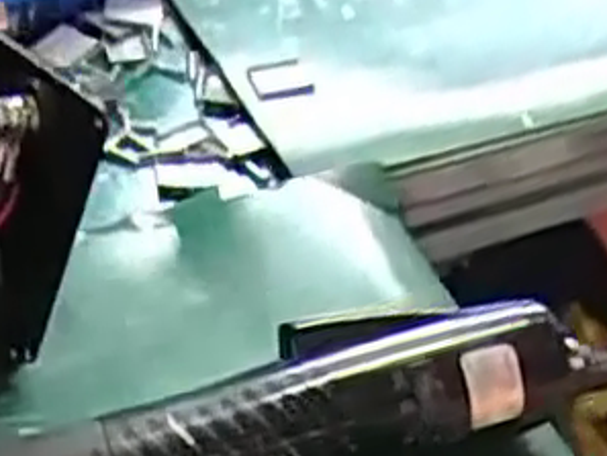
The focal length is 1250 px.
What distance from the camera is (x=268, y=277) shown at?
1.365ft

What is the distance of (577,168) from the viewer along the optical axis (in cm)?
50.8

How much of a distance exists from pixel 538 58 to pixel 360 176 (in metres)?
0.128

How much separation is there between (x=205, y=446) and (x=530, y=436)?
0.101 metres

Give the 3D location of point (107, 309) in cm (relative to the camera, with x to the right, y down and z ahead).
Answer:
(-6.4, 2.7, 40.7)

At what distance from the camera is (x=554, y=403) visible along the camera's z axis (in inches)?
14.37

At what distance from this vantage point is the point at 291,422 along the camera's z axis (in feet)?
1.093

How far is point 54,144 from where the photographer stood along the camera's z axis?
34.4cm

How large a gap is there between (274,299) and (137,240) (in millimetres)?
55

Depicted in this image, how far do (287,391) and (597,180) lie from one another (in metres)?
0.230

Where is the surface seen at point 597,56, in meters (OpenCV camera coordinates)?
(0.127, -0.074, 0.554)

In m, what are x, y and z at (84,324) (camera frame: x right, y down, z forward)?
(-0.071, 0.031, 0.402)

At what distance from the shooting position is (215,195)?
0.447 m

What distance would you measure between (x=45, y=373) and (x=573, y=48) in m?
0.284

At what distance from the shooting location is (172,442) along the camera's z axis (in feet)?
1.064

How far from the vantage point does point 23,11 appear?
0.502 meters

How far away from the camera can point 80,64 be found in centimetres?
49.6
